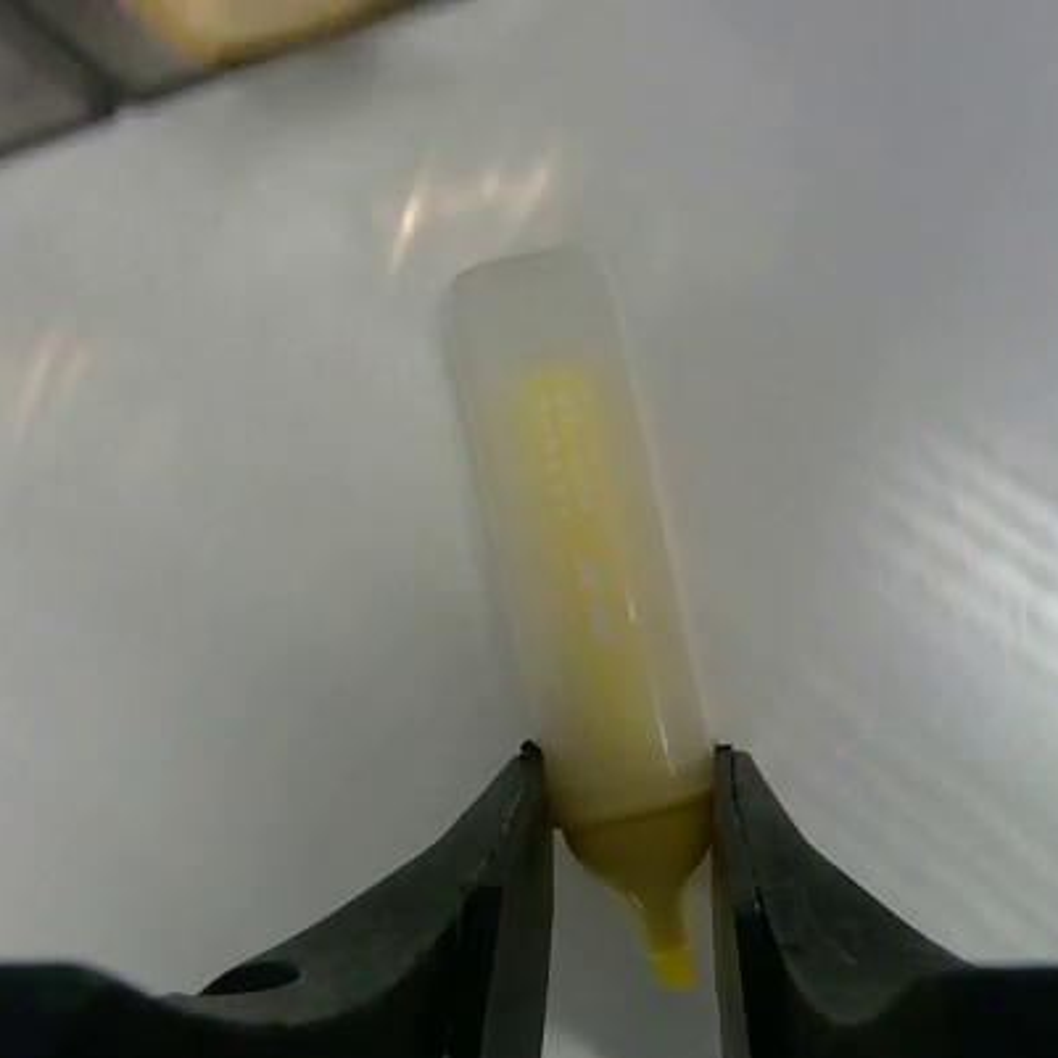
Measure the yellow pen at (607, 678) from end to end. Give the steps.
Physical size ≈ 10.8 cm
Edges: (518, 257), (672, 982)
Size in pixels = √((672 - 518)² + (982 - 257)²) = 741 px
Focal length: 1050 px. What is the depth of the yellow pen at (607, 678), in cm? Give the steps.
Distance = focal length × physical size / size in pixels = 1050 × 10.8 / 741 = 15.3 cm
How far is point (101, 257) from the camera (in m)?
0.162
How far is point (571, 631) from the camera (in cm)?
14.4
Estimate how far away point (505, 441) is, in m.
0.146
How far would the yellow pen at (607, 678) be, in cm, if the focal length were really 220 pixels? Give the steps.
Distance = focal length × physical size / size in pixels = 220 × 10.8 / 741 = 3.2 cm
